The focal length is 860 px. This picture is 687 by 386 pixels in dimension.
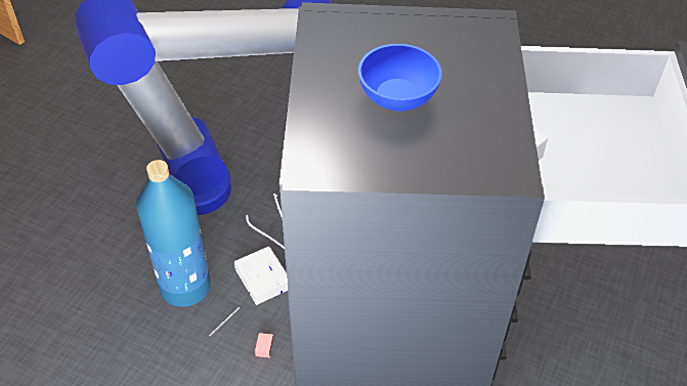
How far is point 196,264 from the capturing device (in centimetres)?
142.7

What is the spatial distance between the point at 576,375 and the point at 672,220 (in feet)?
1.717

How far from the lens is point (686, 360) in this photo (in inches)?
56.15

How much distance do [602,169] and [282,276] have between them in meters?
0.638

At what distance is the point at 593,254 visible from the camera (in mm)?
1569

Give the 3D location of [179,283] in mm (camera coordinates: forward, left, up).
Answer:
(1439, 271, -150)

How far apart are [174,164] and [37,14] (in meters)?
0.711

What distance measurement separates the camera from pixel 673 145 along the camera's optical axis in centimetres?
108.0

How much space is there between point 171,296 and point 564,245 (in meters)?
0.718

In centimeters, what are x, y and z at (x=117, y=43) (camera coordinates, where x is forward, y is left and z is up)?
(127.9, 33.3, 22.0)

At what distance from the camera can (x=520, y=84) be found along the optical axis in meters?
1.010

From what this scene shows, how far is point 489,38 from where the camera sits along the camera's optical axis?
3.492ft

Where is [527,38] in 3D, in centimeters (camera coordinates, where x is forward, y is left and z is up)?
(196.6, -42.8, 35.9)

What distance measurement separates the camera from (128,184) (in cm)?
167.1

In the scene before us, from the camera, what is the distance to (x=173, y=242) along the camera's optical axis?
1.354m

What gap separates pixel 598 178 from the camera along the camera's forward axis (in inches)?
41.80

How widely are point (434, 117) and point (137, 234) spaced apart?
80.1 cm
